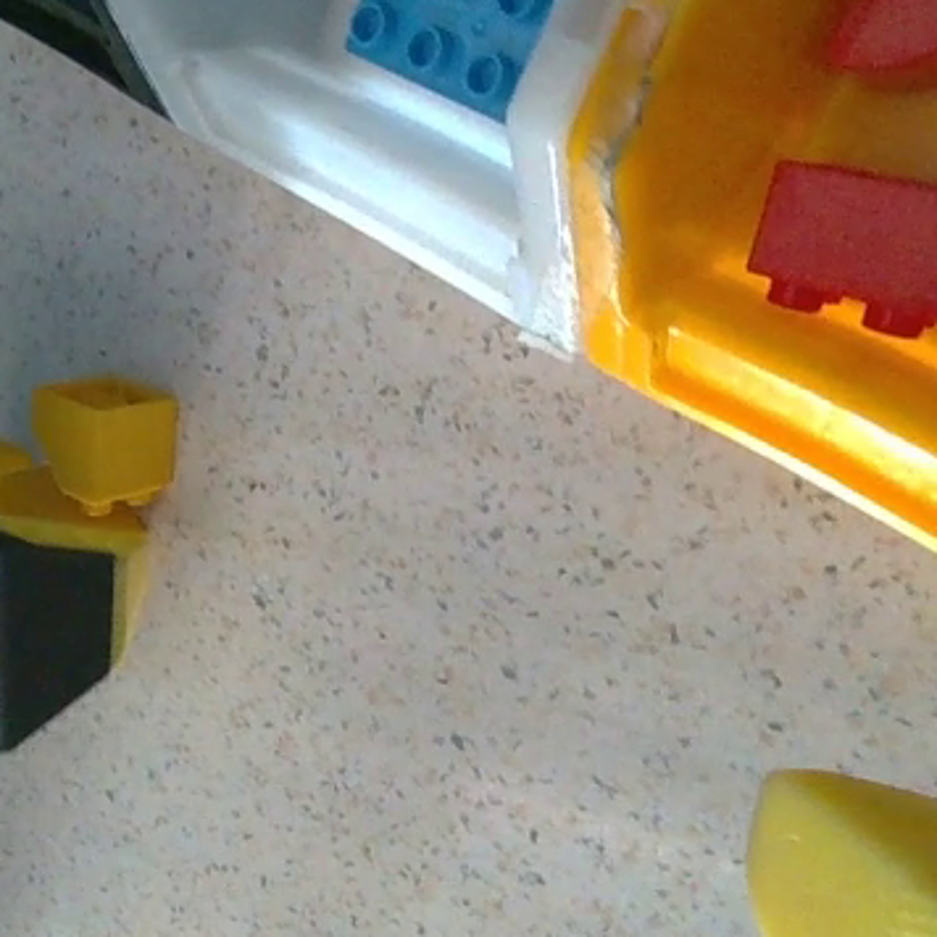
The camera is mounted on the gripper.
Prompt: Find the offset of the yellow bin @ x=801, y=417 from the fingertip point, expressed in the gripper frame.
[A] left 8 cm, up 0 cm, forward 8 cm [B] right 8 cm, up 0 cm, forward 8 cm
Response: [B]

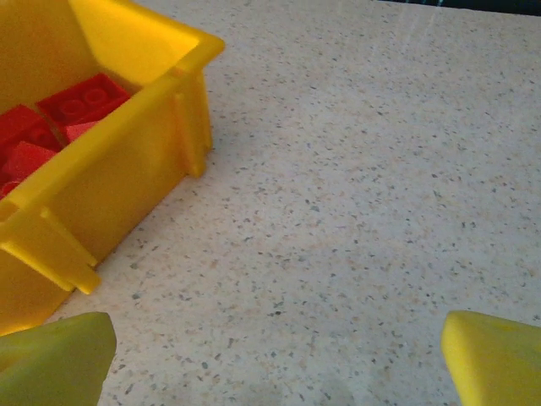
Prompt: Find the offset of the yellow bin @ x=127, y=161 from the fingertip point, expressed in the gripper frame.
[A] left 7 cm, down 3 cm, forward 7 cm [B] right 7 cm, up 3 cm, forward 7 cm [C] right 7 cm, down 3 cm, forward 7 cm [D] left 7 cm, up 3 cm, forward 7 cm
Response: [D]

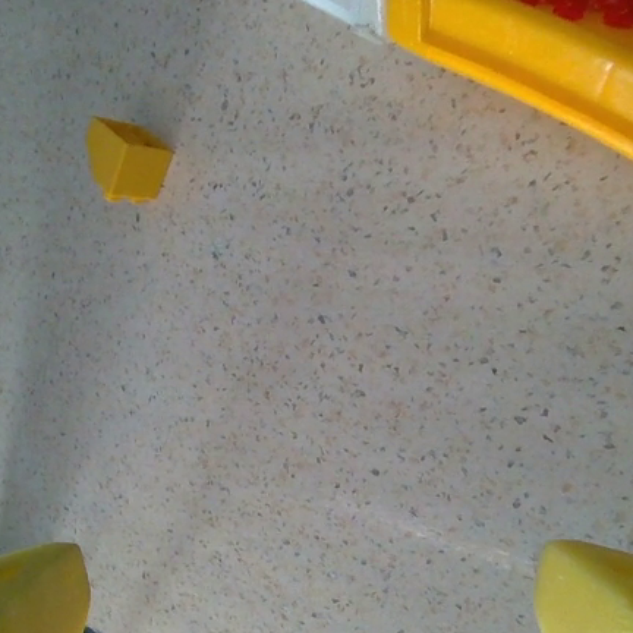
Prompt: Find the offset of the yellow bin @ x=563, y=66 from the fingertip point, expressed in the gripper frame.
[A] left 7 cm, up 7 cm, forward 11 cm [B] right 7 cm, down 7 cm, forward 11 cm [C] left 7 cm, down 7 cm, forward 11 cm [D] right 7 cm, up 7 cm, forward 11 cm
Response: [D]

